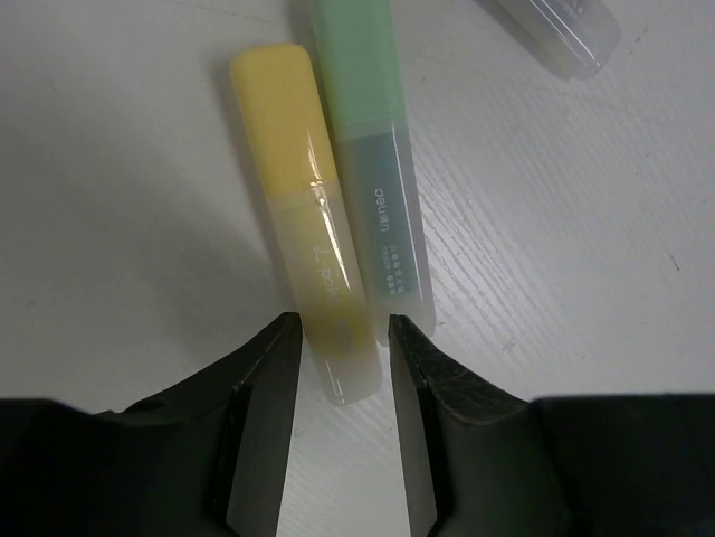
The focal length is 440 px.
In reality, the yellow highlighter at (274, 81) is 2.3 cm wide.
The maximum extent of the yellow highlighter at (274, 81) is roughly 11.6 cm.
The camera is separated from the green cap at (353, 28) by 12.8 cm.
